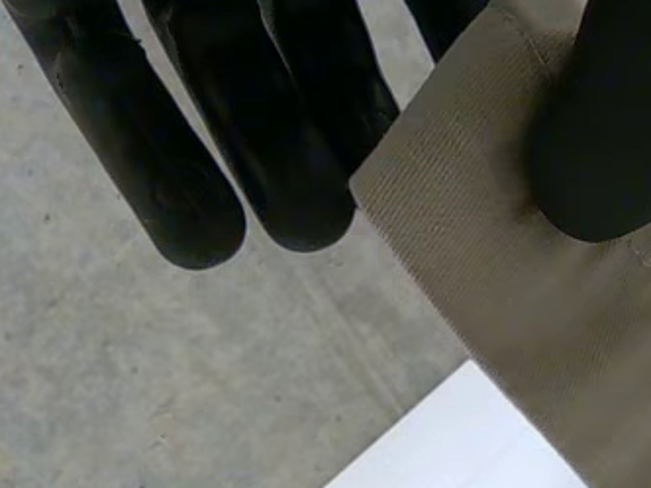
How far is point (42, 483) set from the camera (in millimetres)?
609

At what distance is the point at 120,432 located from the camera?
627 millimetres

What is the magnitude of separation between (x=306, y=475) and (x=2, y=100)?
15.40 inches

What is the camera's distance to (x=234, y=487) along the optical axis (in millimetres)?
652

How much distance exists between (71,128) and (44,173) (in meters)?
0.042

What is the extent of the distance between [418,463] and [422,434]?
0.130ft

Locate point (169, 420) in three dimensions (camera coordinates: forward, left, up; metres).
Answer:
(0.639, 0.126, -0.144)

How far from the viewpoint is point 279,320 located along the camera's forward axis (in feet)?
2.193

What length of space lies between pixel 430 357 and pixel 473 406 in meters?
0.081

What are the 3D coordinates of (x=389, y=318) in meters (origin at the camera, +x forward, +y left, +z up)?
(0.697, -0.059, -0.068)

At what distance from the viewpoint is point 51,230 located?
2.031ft

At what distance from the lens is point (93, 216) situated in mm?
628

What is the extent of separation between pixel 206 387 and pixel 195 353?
1.17 inches

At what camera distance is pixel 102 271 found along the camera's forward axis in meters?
0.629

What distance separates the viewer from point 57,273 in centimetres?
61.9

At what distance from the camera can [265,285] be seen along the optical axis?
0.666 metres

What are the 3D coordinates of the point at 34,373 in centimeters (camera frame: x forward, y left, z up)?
(61.1, 22.3, -10.0)
